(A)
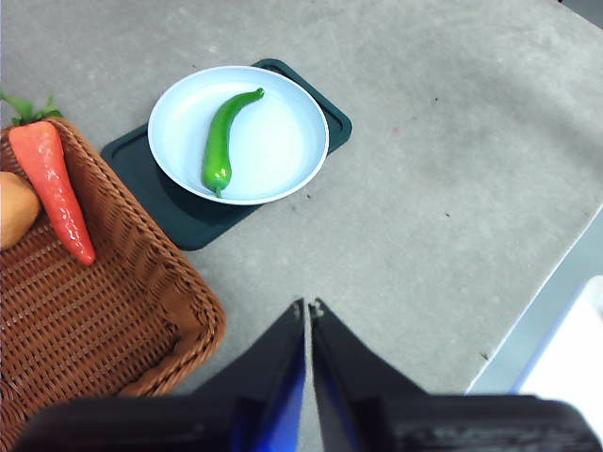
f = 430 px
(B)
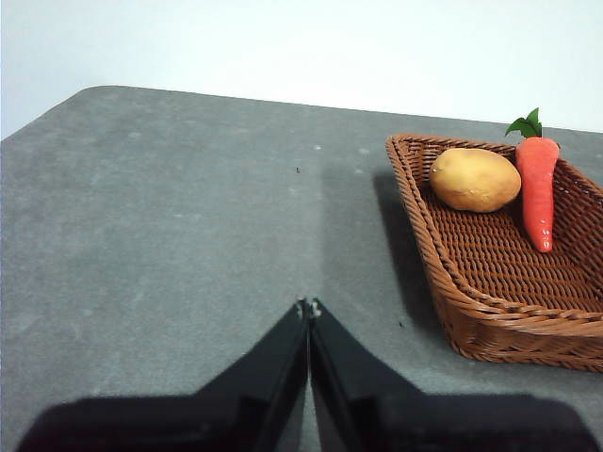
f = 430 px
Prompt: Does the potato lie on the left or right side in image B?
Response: Right

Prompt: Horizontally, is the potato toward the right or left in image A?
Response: Left

